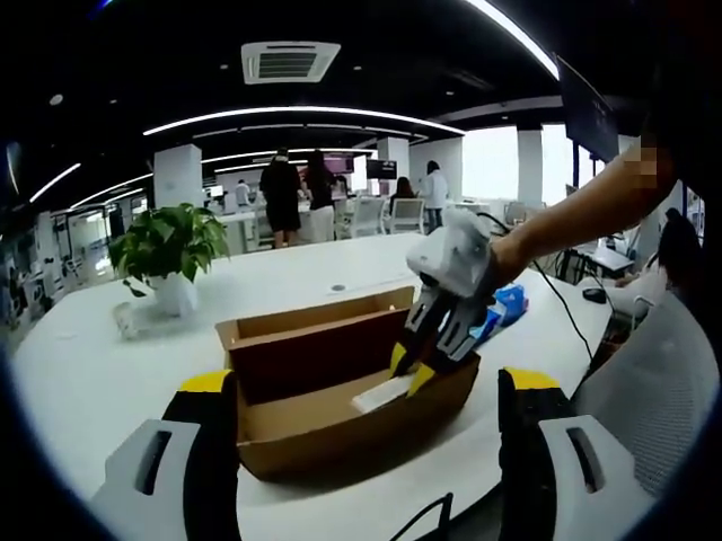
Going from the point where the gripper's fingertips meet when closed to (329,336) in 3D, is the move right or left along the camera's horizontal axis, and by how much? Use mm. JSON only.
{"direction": "left", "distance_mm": 52}

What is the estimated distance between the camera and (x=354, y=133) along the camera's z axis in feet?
19.567

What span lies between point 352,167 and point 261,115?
254.8cm

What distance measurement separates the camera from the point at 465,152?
527.0 cm

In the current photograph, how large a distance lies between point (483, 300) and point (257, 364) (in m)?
0.294

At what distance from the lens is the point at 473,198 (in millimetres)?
5227

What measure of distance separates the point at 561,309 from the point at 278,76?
3122 mm

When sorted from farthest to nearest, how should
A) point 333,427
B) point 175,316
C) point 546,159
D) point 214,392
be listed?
1. point 546,159
2. point 175,316
3. point 333,427
4. point 214,392

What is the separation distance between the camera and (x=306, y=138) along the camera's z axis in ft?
19.228

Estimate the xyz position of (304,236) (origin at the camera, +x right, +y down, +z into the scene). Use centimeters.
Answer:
(-82.5, -41.2, 294.0)

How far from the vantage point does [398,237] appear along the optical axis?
132.4 cm

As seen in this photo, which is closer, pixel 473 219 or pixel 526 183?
pixel 473 219

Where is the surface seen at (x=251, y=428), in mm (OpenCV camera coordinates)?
(-156, 212, 233)

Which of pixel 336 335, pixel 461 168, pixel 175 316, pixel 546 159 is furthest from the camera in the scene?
pixel 461 168

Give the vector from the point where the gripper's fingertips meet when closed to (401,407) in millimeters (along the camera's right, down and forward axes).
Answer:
(34, 86, 80)

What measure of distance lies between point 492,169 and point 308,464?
19.625 feet

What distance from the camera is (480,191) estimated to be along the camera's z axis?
513.4cm

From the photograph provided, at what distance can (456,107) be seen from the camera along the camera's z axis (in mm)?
3919

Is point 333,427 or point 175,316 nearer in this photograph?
point 333,427

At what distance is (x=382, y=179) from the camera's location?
4.040m

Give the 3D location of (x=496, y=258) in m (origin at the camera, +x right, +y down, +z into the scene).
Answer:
(0.138, -0.011, 0.231)

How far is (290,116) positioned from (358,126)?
178.5 centimetres

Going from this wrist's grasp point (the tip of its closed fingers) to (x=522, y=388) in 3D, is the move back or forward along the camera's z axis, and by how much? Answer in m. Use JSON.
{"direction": "back", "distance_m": 0.049}

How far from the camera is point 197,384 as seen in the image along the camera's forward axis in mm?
72

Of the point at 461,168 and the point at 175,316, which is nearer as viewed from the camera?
the point at 175,316

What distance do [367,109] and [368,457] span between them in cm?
523.0

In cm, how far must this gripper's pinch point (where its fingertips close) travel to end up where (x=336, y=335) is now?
21.3
